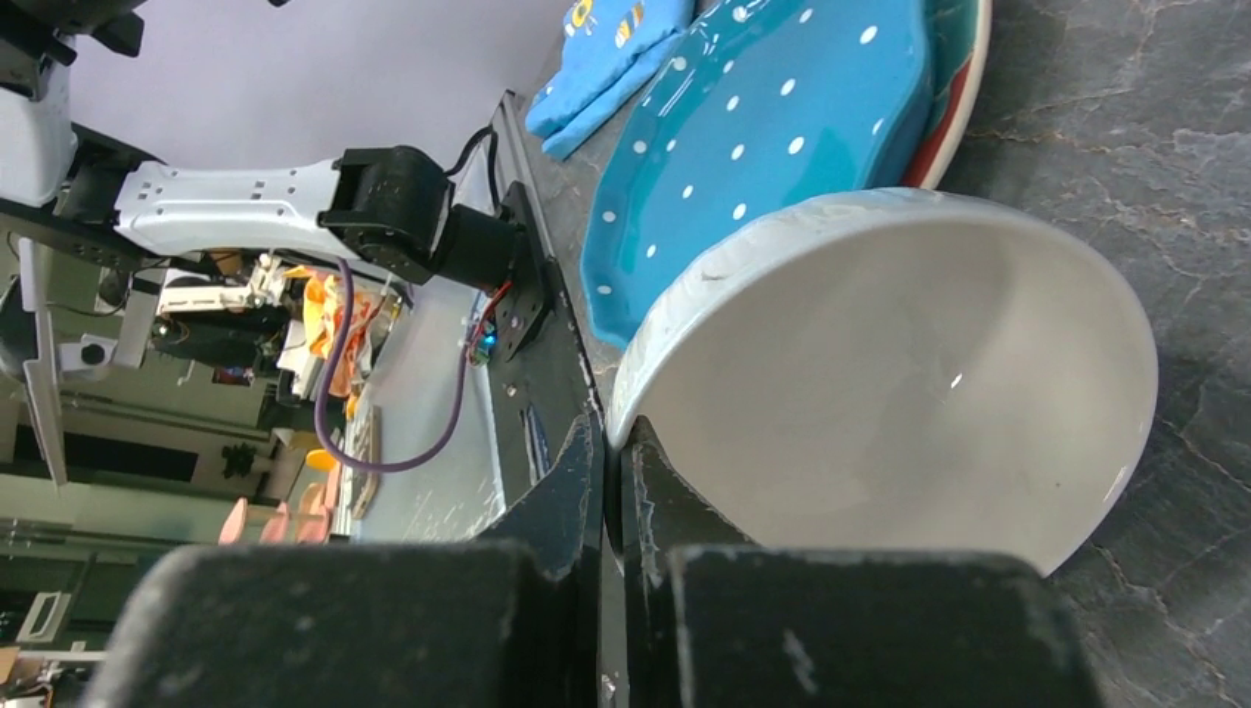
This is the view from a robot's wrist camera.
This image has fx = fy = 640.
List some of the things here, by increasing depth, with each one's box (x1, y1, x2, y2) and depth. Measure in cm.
1. blue polka dot plate: [581, 0, 932, 348]; 27.7 cm
2. blue cloth: [525, 0, 693, 159]; 46.9 cm

